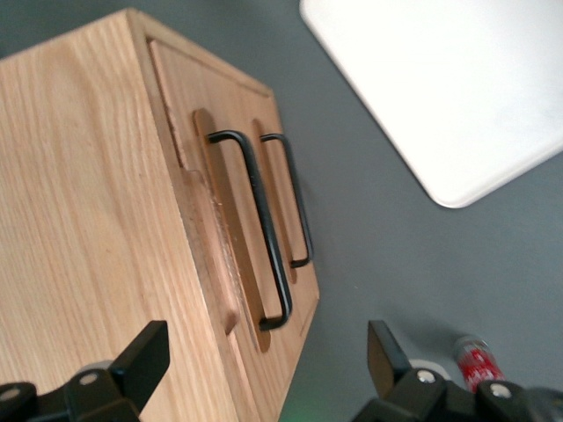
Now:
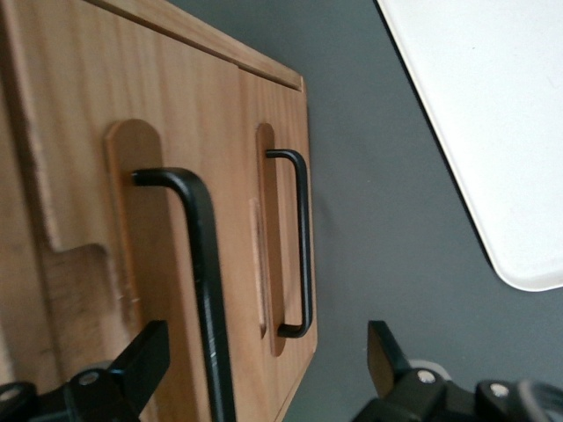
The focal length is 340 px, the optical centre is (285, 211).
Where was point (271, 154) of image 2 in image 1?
[264, 138]
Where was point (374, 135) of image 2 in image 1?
[328, 122]
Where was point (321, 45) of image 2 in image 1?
[278, 65]
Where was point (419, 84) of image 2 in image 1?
[351, 81]
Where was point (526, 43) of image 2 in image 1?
[413, 42]
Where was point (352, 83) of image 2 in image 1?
[305, 89]
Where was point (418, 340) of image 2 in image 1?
[393, 267]
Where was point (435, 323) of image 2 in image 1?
[403, 251]
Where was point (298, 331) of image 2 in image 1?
[304, 262]
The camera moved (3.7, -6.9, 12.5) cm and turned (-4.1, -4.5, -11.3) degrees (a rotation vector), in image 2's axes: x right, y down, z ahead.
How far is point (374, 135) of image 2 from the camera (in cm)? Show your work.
Match in image 1: (328, 122)
Lens distortion: small
With the camera's turn undone = (328, 122) rotated by (4.1, 4.5, 11.3) degrees = (376, 107)
Disparity in y = 107 - 135 = -28 px
Pixels from centre = 107 - 211 = -104 px
Depth = (focal length · move down - pixels from centre · move ahead) / disparity = (340 · (-6.9) - (-104) · 12.5) / (-28) = (-2346 - (-1300)) / (-28) = -1046 / (-28) = 37.4 cm
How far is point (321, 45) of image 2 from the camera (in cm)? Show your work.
Match in image 1: (278, 65)
Lens distortion: small
With the camera's turn undone = (278, 65) rotated by (4.1, 4.5, 11.3) degrees = (337, 39)
Disparity in x = 337 - 321 = 16 px
Pixels from centre = 337 - 285 = 52 px
Depth = (focal length · move right - pixels from centre · move ahead) / disparity = (340 · 3.7 - 52 · 12.5) / 16 = (1258 - 650) / 16 = 608 / 16 = 38.0 cm
